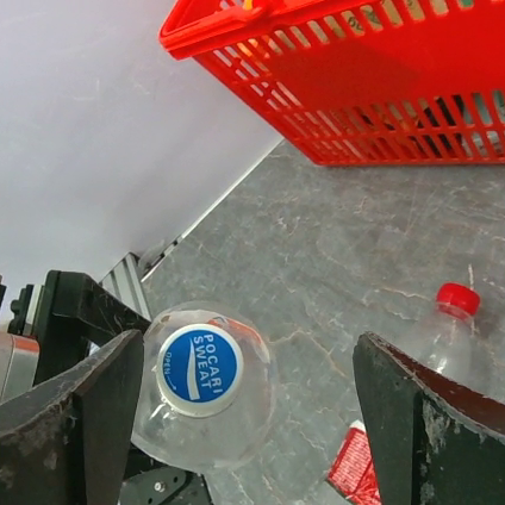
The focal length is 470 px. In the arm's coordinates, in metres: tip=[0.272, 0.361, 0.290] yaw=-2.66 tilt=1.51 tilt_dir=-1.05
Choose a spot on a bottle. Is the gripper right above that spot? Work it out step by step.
Bottle: at (204, 413)
Spot straight below the gripper: (470, 488)
Offset right in the image: about -0.027 m
Offset up in the image: about -0.014 m, ignoring height (the point only appears above the landing spot because of the viewpoint)
Image right, in the arm's axes = (cos(yaw), sin(yaw)) = (cos(-2.66), sin(-2.66)) = (-0.886, -0.463)
Image up, in the arm's axes = (-sin(yaw), cos(yaw)) = (0.463, -0.886)
Move = offset right * image right + offset up * image up = -0.027 * (-0.886, -0.463) + (-0.014) * (0.463, -0.886) = (0.017, 0.025) m
Target = tip + move = (0.272, 0.361) + (0.017, 0.025) = (0.289, 0.386) m
Distance to move = sqrt(0.017^2 + 0.025^2) = 0.030 m
Lined up (within 0.02 m)? 0.030 >= 0.02, so no
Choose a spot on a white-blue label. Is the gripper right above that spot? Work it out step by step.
White-blue label: at (199, 366)
Spot straight below the gripper: (470, 488)
Offset right in the image: about -0.021 m
Offset up in the image: about -0.001 m
Image right, in the arm's axes = (cos(yaw), sin(yaw)) = (cos(-2.66), sin(-2.66)) = (-0.886, -0.463)
Image up, in the arm's axes = (-sin(yaw), cos(yaw)) = (0.463, -0.886)
Move = offset right * image right + offset up * image up = -0.021 * (-0.886, -0.463) + (-0.001) * (0.463, -0.886) = (0.018, 0.011) m
Target = tip + move = (0.272, 0.361) + (0.018, 0.011) = (0.290, 0.372) m
Distance to move = sqrt(0.018^2 + 0.011^2) = 0.021 m
Lined up (within 0.02 m)? 0.021 >= 0.02, so no
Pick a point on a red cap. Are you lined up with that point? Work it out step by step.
Red cap: at (453, 294)
Spot straight below the gripper: (470, 488)
Offset right in the image: about 0.033 m, ignoring height (the point only appears left of the landing spot because of the viewpoint)
Offset up in the image: about 0.130 m
Image right, in the arm's axes = (cos(yaw), sin(yaw)) = (cos(-2.66), sin(-2.66)) = (-0.886, -0.463)
Image up, in the arm's axes = (-sin(yaw), cos(yaw)) = (0.463, -0.886)
Move = offset right * image right + offset up * image up = 0.033 * (-0.886, -0.463) + 0.130 * (0.463, -0.886) = (0.031, -0.130) m
Target = tip + move = (0.272, 0.361) + (0.031, -0.130) = (0.303, 0.231) m
Distance to move = sqrt(0.031^2 + (-0.130)^2) = 0.134 m
Lined up (within 0.02 m)? 0.134 >= 0.02, so no
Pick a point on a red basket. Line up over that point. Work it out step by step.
Red basket: at (379, 82)
Spot straight below the gripper: (470, 488)
Offset right in the image: about 0.040 m, ignoring height (the point only appears left of the landing spot because of the viewpoint)
Offset up in the image: about 0.282 m
Image right, in the arm's axes = (cos(yaw), sin(yaw)) = (cos(-2.66), sin(-2.66)) = (-0.886, -0.463)
Image up, in the arm's axes = (-sin(yaw), cos(yaw)) = (0.463, -0.886)
Move = offset right * image right + offset up * image up = 0.040 * (-0.886, -0.463) + 0.282 * (0.463, -0.886) = (0.095, -0.268) m
Target = tip + move = (0.272, 0.361) + (0.095, -0.268) = (0.367, 0.093) m
Distance to move = sqrt(0.095^2 + (-0.268)^2) = 0.284 m
Already lined up (within 0.02 m)? 0.284 >= 0.02, so no
